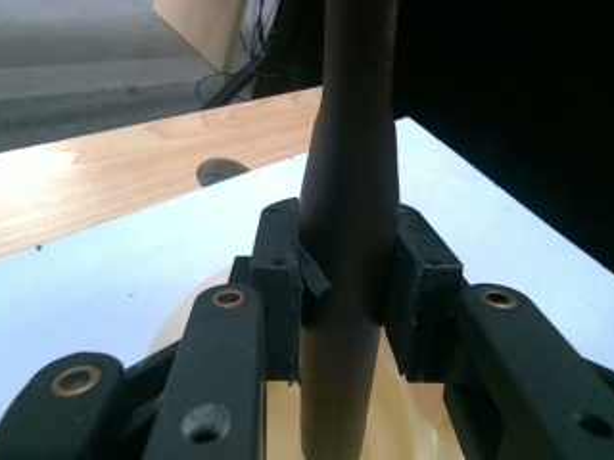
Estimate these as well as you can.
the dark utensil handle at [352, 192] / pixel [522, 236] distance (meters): 0.370
